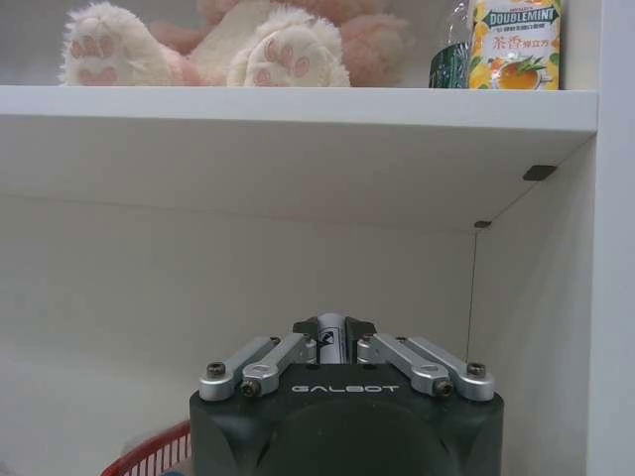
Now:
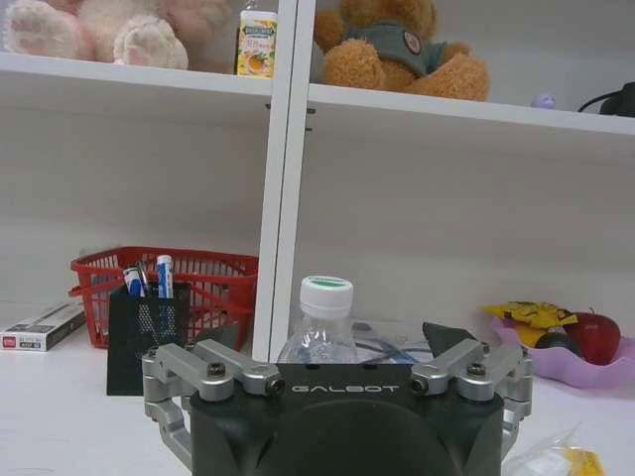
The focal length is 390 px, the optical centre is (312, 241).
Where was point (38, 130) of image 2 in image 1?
[122, 232]
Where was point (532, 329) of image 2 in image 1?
out of view
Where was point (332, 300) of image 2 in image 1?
out of view
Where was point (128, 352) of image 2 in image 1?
out of view
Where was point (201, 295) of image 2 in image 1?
out of view
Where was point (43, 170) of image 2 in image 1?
[117, 286]
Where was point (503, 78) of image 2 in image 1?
out of view
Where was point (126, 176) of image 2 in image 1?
[225, 299]
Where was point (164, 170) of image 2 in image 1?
[281, 292]
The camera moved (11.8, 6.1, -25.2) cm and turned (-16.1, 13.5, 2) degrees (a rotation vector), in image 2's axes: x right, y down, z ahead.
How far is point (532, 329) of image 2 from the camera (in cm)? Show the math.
Match in image 1: out of view, so can't triangulate
Estimated depth ≈ 58.7 cm
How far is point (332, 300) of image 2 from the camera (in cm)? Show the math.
Match in image 1: out of view, so can't triangulate
Estimated depth ≈ 22.8 cm
